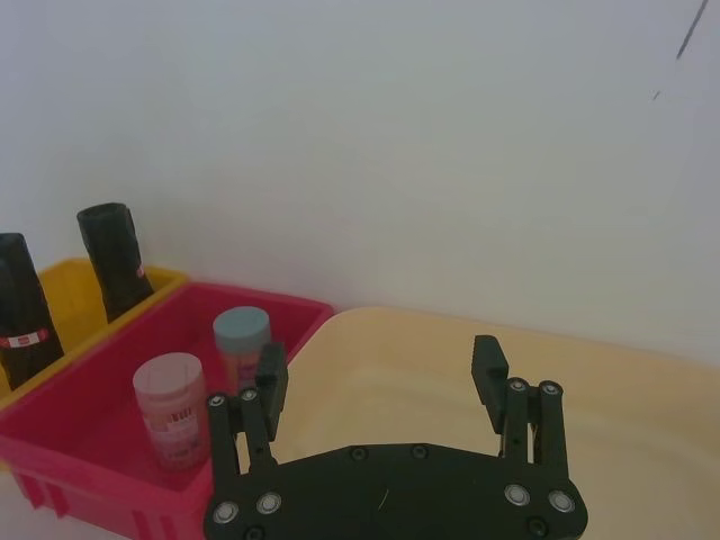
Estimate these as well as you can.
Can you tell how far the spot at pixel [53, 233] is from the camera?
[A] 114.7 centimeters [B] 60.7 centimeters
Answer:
[B] 60.7 centimeters
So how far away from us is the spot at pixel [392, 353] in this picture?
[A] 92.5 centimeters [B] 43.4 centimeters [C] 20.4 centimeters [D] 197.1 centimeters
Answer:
[B] 43.4 centimeters
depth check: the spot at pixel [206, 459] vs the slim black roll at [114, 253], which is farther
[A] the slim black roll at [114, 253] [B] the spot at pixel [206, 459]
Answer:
[A] the slim black roll at [114, 253]
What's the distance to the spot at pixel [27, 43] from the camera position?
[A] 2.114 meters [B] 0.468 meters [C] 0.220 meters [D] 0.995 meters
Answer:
[B] 0.468 meters
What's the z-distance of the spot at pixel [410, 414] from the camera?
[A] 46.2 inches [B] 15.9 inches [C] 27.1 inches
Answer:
[B] 15.9 inches
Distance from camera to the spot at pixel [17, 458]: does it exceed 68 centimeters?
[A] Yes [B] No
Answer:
[B] No
